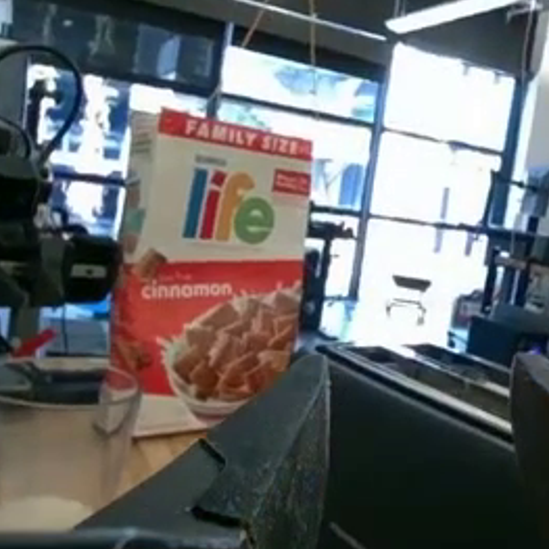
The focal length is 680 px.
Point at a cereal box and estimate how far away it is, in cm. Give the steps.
Position in the image: (213, 226)
Edge pixels: (194, 429), (222, 124)
Apparent size = √((222 − 194)² + (429 − 124)²) = 306 px
True size ≈ 31.0 cm
Distance = focal length × true size ÷ apparent size = 680 × 31.0 ÷ 306 = 68.9 cm
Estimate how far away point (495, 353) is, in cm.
402.0
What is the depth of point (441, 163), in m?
5.739
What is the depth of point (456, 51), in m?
5.678
